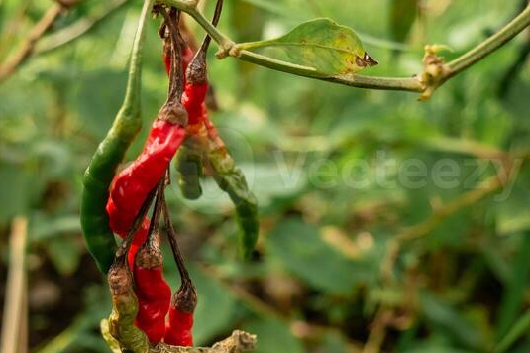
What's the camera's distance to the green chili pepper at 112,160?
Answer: 184 mm.
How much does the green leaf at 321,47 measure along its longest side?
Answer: 29 mm.
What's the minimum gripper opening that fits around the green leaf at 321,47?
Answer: 11 mm.
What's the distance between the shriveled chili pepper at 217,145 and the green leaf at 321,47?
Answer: 30 mm.
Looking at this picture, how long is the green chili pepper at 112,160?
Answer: 52 mm.
